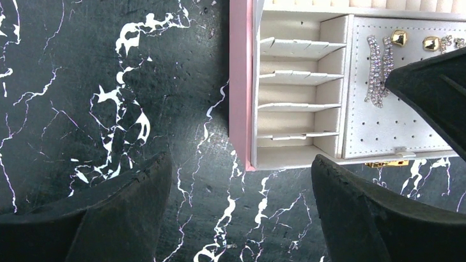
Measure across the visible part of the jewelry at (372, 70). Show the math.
Actual size ≈ 4.6 cm
Endpoints: (371, 35), (373, 104)
Size in pixels = sqrt((373 - 371)^2 + (104 - 35)^2) = 69 px
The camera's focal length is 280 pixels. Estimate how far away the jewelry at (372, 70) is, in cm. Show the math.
Depth = focal length * actual size / size in pixels = 280 * 4.6 / 69 = 18.7 cm
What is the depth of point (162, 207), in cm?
13.4
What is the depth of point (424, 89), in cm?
15.6
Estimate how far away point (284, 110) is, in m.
0.204
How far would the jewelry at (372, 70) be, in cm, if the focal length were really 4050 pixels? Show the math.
Depth = focal length * actual size / size in pixels = 4050 * 4.6 / 69 = 270.0 cm
